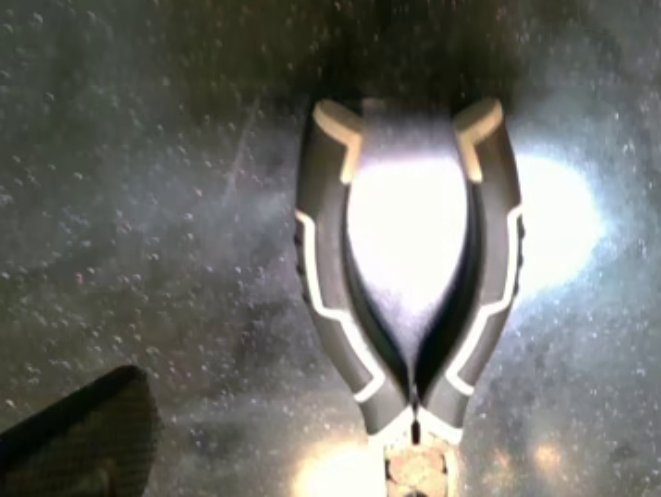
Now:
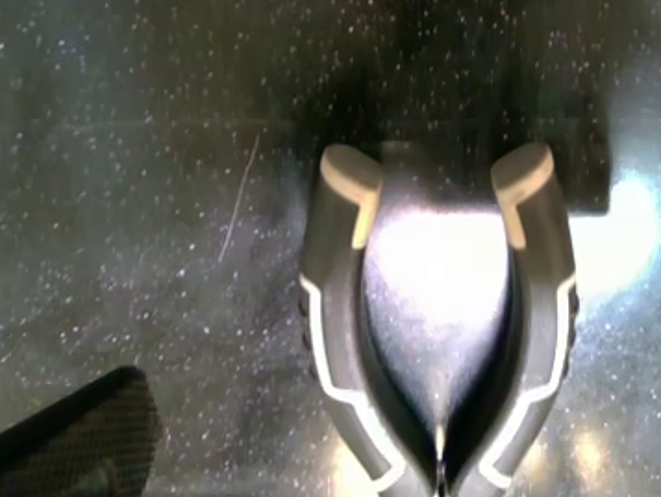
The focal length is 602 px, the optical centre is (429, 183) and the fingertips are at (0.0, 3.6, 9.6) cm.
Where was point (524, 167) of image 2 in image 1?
[479, 113]
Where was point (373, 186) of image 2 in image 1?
[358, 130]
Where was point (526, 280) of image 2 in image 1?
[483, 208]
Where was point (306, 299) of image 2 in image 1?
[301, 230]
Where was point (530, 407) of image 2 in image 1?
[488, 319]
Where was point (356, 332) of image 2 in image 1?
[342, 259]
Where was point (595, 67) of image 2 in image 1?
[534, 38]
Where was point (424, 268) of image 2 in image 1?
[396, 210]
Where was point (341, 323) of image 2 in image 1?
[331, 249]
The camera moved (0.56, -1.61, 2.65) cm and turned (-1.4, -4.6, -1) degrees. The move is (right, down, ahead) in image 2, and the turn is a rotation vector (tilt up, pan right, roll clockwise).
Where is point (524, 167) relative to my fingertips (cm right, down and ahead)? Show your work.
In image 1: (479, 113)
Lens distortion: small
Without the rotation = (479, 113) rotated by (1.4, 4.6, 1) degrees = (530, 99)
Disparity in y = 99 - 167 = -68 px
Pixels from centre = 99 - 183 = -84 px
Depth = (focal length · move down - pixels from centre · move ahead) / disparity = (602 · (-1.61) - (-84) · 2.65) / (-68) = (-969.22 - (-222.6)) / (-68) = -746.62 / (-68) = 11.0 cm
Right of the camera = (x - centre x) · depth / focal length = (524 - 429) · 11.0 / 602 = 1.7 cm
Down from the camera = (y - centre y) · depth / focal length = (167 - 183) · 11.0 / 602 = -0.3 cm
From the fingertips = (right, down, depth) - fingertips = (1.7, -0.3, 11.0) - (0.0, 3.6, 9.6) = (1.7, -3.9, 1.4) cm
Would closing now pinch that exact spot? no
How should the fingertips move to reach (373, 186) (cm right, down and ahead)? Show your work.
In image 1: (358, 130)
Lens distortion: small
Without the rotation = (358, 130) rotated by (1.4, 4.6, 1) degrees = (408, 115)
Disparity in y = 115 - 186 = -71 px
Pixels from centre = 115 - 183 = -68 px
Depth = (focal length · move down - pixels from centre · move ahead) / disparity = (602 · (-1.61) - (-68) · 2.65) / (-71) = (-969.22 - (-180.2)) / (-71) = -789.02 / (-71) = 11.1 cm
Right of the camera = (x - centre x) · depth / focal length = (373 - 429) · 11.1 / 602 = -1.0 cm
Down from the camera = (y - centre y) · depth / focal length = (186 - 183) · 11.1 / 602 = 0.1 cm
From the fingertips = (right, down, depth) - fingertips = (-1.0, 0.1, 11.1) - (0.0, 3.6, 9.6) = (-1.0, -3.5, 1.5) cm
Would closing now pinch that exact spot? no
